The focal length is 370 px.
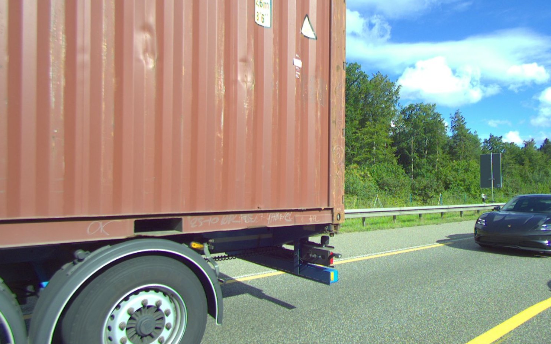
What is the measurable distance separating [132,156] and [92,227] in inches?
20.4

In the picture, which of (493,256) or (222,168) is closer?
(222,168)

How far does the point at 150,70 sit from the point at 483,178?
23.5 metres

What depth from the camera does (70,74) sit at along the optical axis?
245cm

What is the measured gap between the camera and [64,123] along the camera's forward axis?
2.44 meters

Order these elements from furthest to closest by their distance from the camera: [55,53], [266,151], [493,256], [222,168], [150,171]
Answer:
[493,256], [266,151], [222,168], [150,171], [55,53]

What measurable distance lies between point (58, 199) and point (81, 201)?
0.13 m

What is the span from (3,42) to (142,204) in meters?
1.21

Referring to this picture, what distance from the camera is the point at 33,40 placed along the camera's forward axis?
2.35 metres

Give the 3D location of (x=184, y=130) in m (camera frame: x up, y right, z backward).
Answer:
(0.31, -0.70, -2.91)

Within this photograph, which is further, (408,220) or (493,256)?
(408,220)

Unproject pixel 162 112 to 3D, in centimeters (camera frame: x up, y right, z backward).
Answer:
(43, -83, -283)

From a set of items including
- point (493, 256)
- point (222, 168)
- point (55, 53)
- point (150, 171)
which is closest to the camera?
point (55, 53)

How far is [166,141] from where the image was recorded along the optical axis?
2.85 meters

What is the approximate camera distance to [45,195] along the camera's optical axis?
2374 mm

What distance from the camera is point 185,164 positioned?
9.56 ft

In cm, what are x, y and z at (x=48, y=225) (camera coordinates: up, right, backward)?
(-32, -140, -238)

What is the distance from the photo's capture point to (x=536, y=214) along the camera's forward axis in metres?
8.40

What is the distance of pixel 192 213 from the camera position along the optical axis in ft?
9.80

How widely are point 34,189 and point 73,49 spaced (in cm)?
87

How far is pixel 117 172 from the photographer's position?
2610 millimetres

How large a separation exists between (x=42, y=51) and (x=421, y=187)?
33.1 metres

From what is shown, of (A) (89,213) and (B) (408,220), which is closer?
(A) (89,213)
